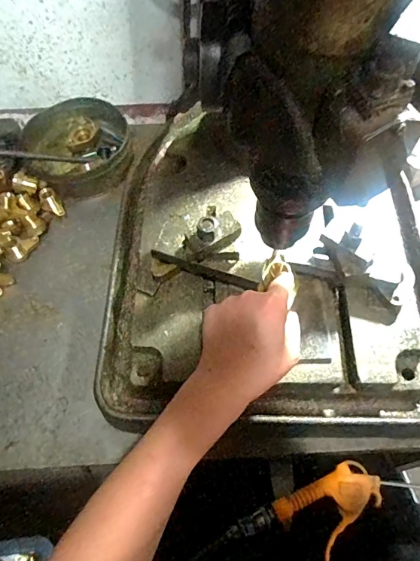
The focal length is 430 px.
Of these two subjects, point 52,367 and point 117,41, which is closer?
point 52,367

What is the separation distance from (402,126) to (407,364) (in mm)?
298

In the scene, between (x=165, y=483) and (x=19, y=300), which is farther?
(x=19, y=300)

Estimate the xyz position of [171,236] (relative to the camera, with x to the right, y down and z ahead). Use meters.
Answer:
(-0.041, -0.048, 0.465)

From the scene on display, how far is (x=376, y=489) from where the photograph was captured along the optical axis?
0.521m

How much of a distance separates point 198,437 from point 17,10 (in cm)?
116.2

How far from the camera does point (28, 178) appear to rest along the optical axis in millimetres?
579

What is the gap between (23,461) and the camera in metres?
0.460

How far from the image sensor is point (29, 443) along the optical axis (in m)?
0.468

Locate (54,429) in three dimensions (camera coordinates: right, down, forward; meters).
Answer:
(-0.171, 0.164, 0.471)

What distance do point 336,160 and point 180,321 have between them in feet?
0.839

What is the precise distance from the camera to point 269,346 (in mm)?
337

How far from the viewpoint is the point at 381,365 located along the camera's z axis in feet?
1.397

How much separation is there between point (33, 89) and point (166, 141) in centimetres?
85.5

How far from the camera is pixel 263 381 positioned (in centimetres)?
33.6

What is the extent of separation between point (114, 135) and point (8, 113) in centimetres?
90.0

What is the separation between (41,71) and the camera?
1199mm

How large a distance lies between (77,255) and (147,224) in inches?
5.12

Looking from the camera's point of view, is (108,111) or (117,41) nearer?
(108,111)

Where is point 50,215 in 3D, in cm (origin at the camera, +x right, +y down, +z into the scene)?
(-22.5, -9.1, 60.2)

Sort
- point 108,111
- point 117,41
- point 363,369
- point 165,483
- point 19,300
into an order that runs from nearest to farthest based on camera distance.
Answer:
point 165,483 → point 363,369 → point 19,300 → point 108,111 → point 117,41

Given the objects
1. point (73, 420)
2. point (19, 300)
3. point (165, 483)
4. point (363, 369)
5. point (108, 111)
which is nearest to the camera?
point (165, 483)

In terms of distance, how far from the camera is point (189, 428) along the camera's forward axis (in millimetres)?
317
